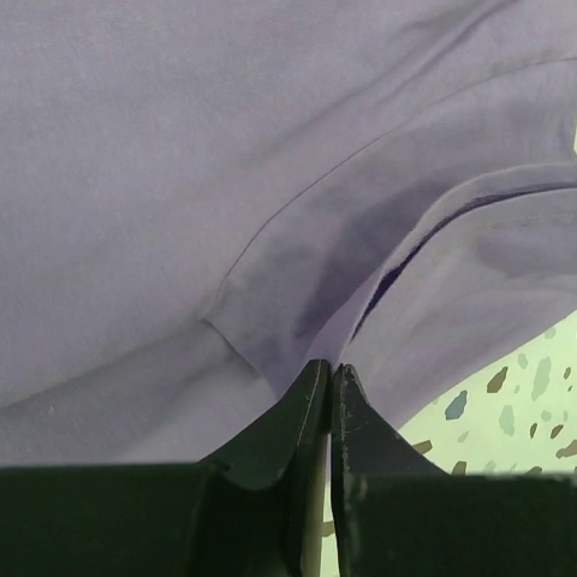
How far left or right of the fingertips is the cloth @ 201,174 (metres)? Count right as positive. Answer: -0.047
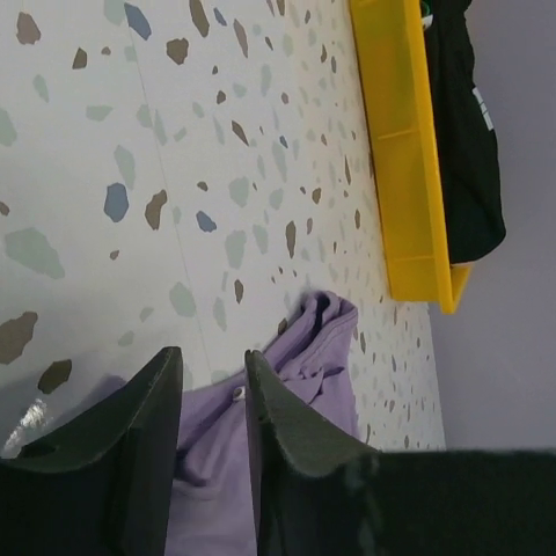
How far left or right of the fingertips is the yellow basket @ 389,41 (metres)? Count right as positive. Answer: 0.153
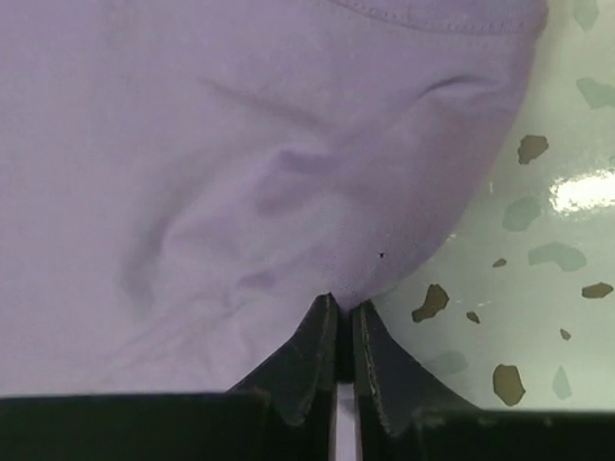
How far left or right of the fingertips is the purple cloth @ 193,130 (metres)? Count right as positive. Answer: -0.057
